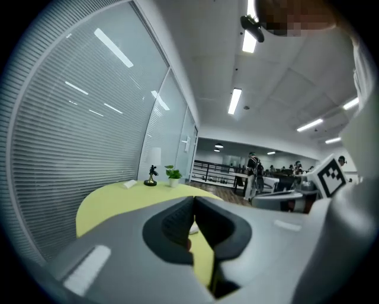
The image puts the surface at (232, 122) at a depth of 3.79 m.
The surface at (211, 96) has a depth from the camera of 3.08 m.
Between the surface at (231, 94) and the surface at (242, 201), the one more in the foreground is the surface at (242, 201).
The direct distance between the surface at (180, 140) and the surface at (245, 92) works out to 2.91 m.
